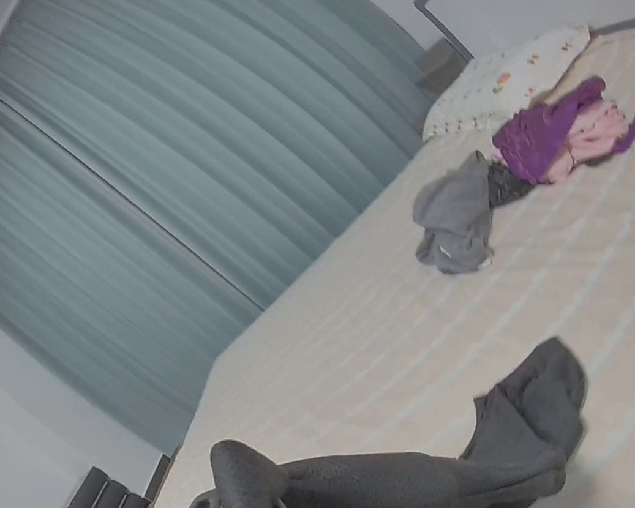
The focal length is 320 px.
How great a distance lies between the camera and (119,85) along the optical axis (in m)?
1.502

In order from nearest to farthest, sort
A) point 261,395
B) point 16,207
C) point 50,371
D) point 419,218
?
1. point 419,218
2. point 261,395
3. point 16,207
4. point 50,371

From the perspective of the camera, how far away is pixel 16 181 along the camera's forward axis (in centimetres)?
151.3

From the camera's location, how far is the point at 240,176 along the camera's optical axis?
5.586ft

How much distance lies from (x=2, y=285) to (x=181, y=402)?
172.3 cm

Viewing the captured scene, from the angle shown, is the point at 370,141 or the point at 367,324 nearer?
the point at 367,324

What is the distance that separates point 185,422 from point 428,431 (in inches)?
90.21

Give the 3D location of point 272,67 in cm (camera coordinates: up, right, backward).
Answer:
(98.2, -18.6, -159.4)

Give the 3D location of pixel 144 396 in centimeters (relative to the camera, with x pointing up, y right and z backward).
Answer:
(-105.1, -128.5, -197.2)

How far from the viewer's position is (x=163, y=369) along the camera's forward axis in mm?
1930

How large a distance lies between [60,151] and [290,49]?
56.84 inches

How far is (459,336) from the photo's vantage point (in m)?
0.483

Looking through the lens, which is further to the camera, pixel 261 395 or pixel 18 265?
pixel 18 265

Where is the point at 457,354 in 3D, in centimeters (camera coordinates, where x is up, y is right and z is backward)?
(-13.8, 21.4, -45.8)

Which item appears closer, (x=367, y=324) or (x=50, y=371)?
(x=367, y=324)

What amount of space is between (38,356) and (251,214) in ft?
6.905

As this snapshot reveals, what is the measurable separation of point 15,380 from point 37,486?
2.825 feet

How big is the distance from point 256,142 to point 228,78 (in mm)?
376

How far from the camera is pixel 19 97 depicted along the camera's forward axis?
1403 millimetres

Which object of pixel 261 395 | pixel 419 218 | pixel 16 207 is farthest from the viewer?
pixel 16 207

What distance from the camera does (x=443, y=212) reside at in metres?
0.626

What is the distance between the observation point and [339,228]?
5.955ft

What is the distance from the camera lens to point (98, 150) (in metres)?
1.566
